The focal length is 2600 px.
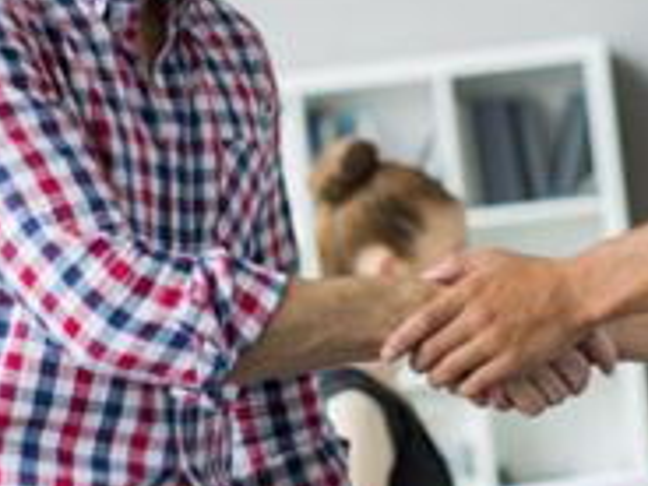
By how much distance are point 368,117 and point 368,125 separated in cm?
2

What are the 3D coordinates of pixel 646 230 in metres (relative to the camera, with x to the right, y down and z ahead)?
(0.29, -0.01, 2.35)

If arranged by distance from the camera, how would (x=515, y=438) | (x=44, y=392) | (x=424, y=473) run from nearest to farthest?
(x=44, y=392) → (x=424, y=473) → (x=515, y=438)

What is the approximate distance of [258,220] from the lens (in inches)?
94.9

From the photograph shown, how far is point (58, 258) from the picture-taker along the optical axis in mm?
2045

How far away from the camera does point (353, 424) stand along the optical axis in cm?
359

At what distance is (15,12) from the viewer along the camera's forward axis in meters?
2.18

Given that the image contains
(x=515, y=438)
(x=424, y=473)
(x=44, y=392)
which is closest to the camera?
(x=44, y=392)

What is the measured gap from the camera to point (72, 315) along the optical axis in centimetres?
203

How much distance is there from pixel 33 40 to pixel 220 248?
257mm

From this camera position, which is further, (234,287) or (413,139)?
(413,139)

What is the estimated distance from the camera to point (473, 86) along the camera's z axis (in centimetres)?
587

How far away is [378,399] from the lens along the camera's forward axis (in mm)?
3621

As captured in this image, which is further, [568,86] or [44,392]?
[568,86]

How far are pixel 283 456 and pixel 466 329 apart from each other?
0.21 metres

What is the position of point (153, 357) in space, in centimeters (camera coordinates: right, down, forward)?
(-13, 9, 207)

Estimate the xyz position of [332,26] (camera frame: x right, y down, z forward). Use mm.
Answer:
(20, -500, 5999)

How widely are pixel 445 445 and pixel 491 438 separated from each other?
16 centimetres

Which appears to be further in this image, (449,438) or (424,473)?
(449,438)

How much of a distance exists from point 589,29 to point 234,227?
380 cm

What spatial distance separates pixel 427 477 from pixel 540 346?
47.8 inches

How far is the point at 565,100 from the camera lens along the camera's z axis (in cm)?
591

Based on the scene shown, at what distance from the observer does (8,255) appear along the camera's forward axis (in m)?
2.07
